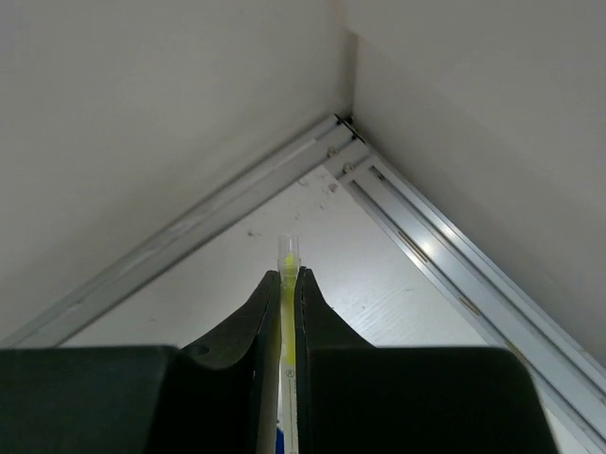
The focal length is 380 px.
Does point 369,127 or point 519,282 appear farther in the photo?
point 369,127

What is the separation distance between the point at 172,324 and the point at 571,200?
0.353m

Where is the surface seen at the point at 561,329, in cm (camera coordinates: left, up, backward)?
(-24.0, -9.4, -34.7)

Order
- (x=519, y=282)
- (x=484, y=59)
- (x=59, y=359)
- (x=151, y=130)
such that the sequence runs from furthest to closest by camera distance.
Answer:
1. (x=519, y=282)
2. (x=151, y=130)
3. (x=484, y=59)
4. (x=59, y=359)

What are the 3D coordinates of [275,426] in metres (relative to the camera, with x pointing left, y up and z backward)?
(0.007, -0.044, -0.083)

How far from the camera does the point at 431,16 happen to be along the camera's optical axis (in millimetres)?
250

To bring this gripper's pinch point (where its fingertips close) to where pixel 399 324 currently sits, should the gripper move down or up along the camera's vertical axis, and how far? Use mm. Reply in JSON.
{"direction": "down", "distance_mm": 69}

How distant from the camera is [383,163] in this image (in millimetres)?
438

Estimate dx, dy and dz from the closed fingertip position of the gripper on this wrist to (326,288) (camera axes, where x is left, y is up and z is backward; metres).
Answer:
(-0.026, -0.039, -0.219)

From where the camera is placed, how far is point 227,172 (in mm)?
419

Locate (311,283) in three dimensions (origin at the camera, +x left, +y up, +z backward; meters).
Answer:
(-0.002, -0.018, -0.127)

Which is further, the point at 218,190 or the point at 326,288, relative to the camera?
the point at 218,190

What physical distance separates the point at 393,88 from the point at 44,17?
267mm

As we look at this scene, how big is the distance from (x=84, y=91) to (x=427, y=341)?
1.100 feet

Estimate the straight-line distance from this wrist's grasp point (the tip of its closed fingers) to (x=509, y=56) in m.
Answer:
0.191

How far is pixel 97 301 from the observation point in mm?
393

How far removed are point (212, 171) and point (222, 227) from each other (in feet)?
0.201

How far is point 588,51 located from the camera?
18.3 centimetres

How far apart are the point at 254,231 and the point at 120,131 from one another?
0.538 feet

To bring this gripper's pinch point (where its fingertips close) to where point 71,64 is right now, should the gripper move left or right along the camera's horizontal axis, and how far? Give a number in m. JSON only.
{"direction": "left", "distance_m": 0.138}

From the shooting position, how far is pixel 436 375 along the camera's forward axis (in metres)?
0.032

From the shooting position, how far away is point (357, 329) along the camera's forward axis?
13.78 inches

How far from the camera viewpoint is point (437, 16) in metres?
0.245

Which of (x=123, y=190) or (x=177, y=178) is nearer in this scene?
(x=123, y=190)

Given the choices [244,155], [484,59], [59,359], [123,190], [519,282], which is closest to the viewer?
[59,359]

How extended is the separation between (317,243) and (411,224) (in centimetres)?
10.4

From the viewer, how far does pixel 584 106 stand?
203mm
